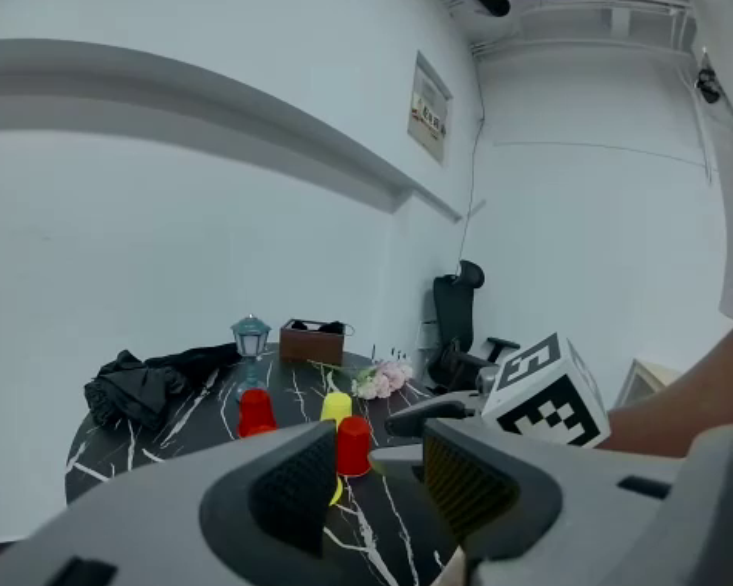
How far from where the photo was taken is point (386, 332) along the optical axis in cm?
130.0

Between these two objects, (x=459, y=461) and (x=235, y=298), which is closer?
(x=459, y=461)

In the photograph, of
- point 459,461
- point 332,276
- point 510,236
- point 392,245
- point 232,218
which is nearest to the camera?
point 459,461

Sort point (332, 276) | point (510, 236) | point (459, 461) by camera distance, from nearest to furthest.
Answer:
1. point (459, 461)
2. point (332, 276)
3. point (510, 236)

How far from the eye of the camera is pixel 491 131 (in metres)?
1.490

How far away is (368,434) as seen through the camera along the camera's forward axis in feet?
1.057

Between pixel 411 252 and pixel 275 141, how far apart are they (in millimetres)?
866

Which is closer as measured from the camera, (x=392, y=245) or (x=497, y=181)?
(x=392, y=245)

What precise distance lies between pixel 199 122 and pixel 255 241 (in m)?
0.418

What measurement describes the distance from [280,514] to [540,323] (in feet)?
5.753

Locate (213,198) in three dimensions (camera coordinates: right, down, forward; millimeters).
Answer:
(-467, -294, 624)

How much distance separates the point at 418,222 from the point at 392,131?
522 mm

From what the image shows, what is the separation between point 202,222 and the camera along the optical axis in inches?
24.24

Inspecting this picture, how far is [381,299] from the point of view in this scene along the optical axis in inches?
51.72

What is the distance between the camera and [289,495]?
0.236 feet

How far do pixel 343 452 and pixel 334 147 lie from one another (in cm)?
98.5

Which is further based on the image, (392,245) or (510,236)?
(510,236)

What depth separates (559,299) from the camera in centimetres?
125.2

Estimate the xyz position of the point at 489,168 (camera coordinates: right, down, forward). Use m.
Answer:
(0.917, -0.956, 1.523)

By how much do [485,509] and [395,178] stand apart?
123.2 cm

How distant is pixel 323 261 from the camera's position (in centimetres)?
98.8

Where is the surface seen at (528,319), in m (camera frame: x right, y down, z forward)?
(1.110, 0.175, 1.381)

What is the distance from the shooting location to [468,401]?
0.206 metres
